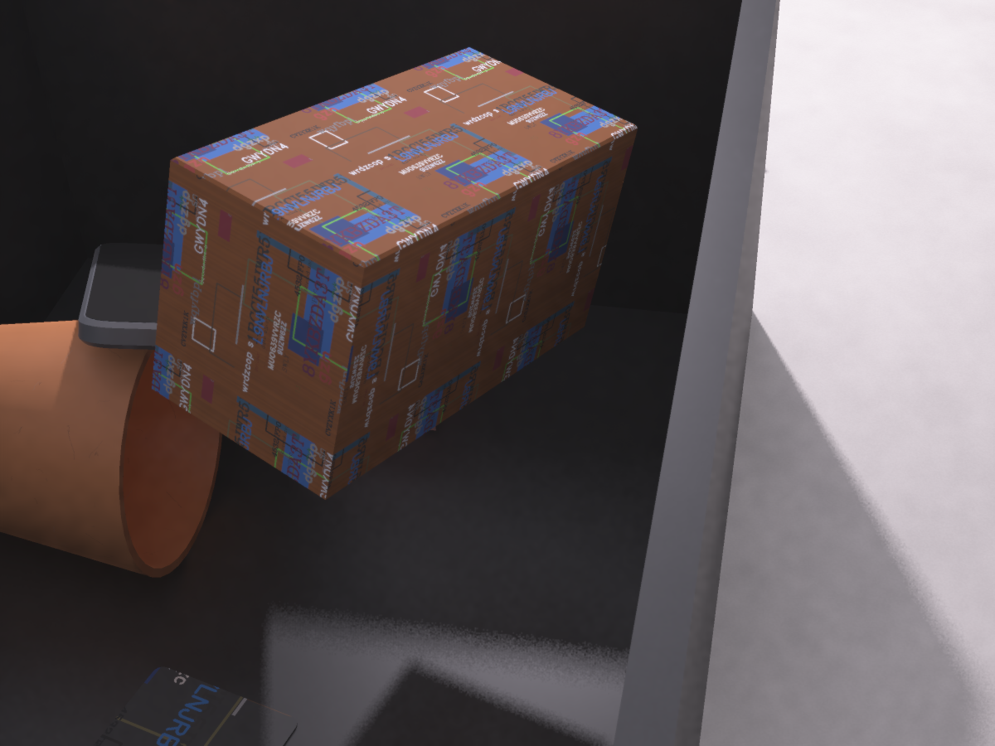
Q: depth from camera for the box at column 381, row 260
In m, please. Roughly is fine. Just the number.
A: 0.37
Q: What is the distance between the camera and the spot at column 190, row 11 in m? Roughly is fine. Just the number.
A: 0.59
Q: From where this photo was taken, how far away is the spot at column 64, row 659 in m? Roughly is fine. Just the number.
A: 0.50
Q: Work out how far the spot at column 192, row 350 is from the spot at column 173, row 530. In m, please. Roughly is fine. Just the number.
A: 0.15
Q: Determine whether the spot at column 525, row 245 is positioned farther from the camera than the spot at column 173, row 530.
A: No
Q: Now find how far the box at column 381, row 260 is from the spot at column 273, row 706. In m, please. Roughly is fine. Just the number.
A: 0.18
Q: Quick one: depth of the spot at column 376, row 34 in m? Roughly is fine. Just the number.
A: 0.58
